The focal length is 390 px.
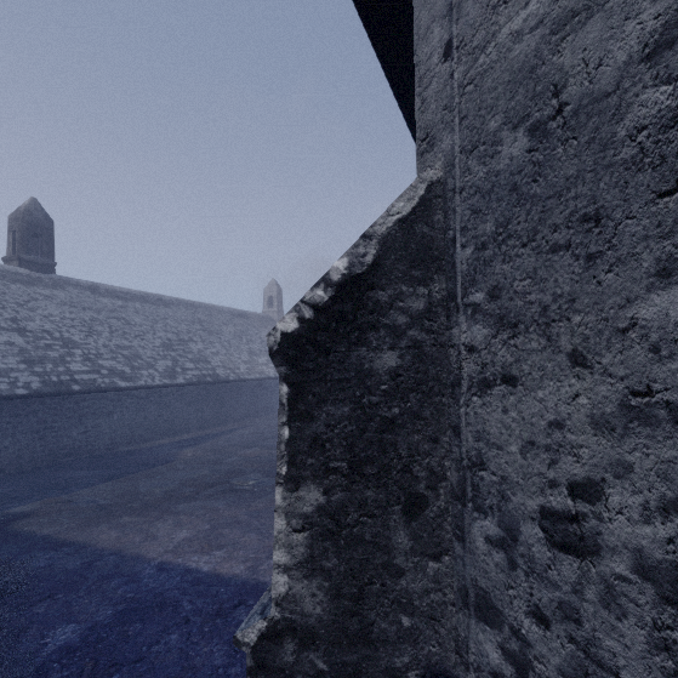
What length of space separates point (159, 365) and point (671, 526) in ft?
77.5

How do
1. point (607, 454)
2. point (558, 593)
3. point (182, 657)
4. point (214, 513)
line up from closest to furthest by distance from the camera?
point (607, 454) < point (558, 593) < point (182, 657) < point (214, 513)

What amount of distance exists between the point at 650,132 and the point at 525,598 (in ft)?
6.76

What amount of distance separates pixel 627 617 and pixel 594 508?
0.39 m

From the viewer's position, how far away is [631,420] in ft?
4.64

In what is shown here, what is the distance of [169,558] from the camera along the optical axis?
795 cm

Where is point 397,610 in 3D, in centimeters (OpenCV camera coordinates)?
(35, 163, 229)

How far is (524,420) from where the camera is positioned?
72.4 inches

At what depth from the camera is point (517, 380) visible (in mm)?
1882

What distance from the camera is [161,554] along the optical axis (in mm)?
8117

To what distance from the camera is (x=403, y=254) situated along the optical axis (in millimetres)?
2413

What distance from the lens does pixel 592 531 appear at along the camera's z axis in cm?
153

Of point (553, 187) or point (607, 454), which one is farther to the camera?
point (553, 187)

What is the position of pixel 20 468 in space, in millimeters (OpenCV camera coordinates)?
(-11946, 4890, 15074)

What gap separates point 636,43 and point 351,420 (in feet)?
7.05

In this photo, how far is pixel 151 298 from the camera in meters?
28.1

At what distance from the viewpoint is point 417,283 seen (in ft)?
7.85

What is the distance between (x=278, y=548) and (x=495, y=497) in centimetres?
134

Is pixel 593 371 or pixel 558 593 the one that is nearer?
pixel 593 371

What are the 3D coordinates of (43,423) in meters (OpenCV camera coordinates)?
(-11.66, 3.37, 15.85)

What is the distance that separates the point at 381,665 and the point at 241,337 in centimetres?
3132

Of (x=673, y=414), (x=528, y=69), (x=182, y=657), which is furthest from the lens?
(x=182, y=657)

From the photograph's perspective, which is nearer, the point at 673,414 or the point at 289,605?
the point at 673,414
